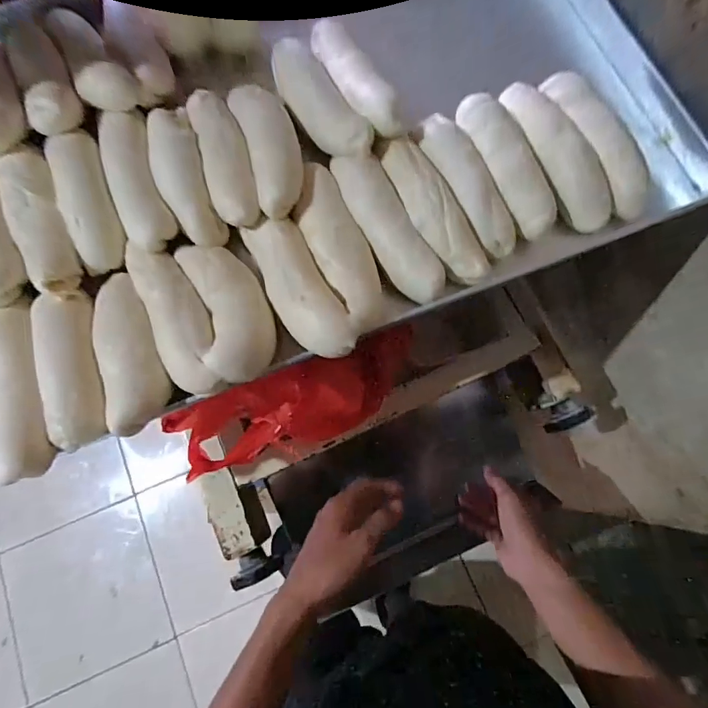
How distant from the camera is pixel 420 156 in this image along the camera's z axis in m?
0.378

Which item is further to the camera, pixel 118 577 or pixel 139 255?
pixel 118 577

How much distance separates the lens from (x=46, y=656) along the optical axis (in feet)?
3.669

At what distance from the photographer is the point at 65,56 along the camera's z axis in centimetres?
40.7

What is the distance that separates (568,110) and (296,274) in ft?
0.994

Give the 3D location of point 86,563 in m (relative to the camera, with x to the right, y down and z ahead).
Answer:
(-0.743, 0.581, 1.190)

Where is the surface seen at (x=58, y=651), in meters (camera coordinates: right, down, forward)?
(-0.774, 0.779, 1.122)

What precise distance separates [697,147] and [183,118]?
476 millimetres

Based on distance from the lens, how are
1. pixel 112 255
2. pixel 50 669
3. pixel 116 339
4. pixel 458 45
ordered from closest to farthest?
pixel 116 339, pixel 112 255, pixel 458 45, pixel 50 669

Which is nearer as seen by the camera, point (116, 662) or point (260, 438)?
point (260, 438)

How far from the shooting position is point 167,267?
13.94 inches

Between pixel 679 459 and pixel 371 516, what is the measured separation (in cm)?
46.1

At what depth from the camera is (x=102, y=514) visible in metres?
1.226

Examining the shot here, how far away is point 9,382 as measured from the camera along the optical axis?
1.057ft

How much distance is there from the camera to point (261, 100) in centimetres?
39.7

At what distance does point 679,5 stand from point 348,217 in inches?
13.67

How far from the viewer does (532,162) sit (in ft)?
1.237

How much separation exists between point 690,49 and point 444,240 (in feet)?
0.933

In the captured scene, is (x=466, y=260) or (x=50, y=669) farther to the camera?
(x=50, y=669)

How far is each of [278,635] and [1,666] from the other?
5.389ft

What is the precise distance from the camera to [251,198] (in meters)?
0.362

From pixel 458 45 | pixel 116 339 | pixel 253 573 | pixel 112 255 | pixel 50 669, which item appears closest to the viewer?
pixel 116 339

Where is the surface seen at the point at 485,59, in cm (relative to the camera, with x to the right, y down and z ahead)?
(17.3, -38.9, 56.5)
